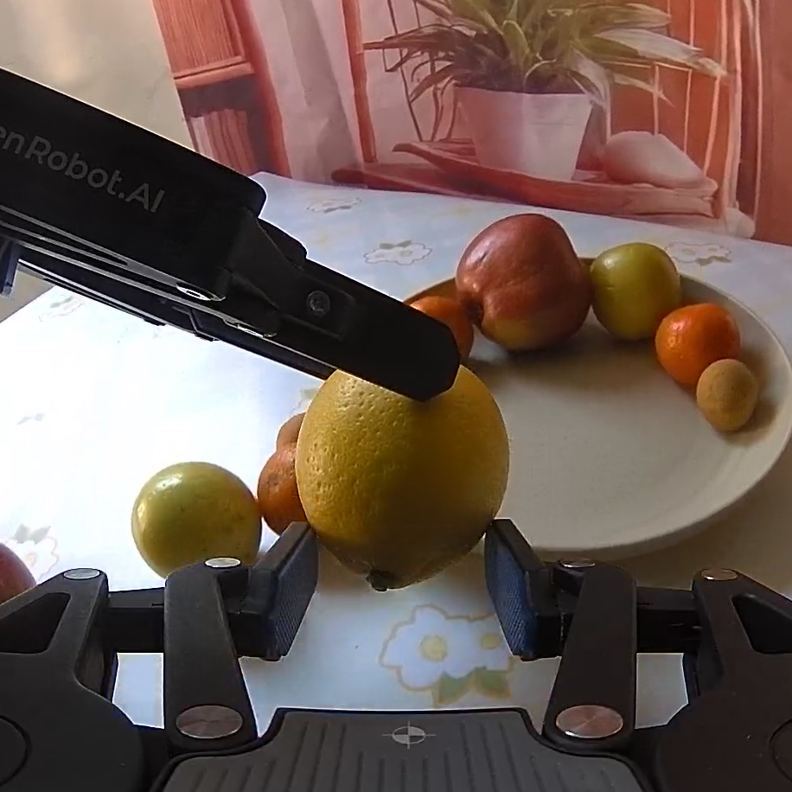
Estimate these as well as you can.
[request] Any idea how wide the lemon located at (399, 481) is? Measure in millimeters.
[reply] 47 millimeters
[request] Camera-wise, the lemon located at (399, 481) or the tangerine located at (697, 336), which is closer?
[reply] The lemon
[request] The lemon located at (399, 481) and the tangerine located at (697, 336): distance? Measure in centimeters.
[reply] 18.0 centimeters
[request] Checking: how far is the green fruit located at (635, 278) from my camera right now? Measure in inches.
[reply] 11.1 inches
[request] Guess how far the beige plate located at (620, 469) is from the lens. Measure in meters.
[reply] 0.239 meters
